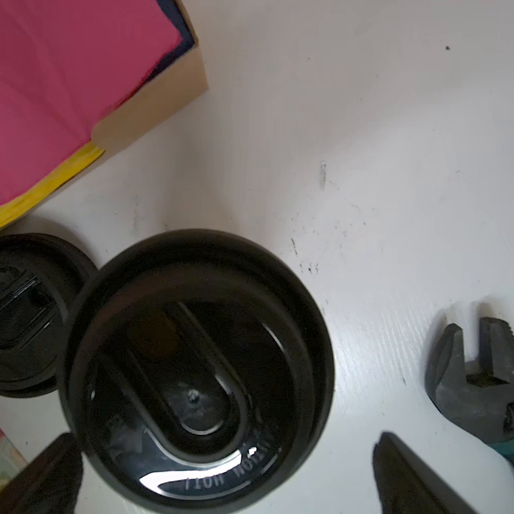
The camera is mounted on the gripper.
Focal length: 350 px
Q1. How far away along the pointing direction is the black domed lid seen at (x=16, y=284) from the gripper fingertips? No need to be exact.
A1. ~10 cm

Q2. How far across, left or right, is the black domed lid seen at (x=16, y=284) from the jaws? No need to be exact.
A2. Left by 12 cm

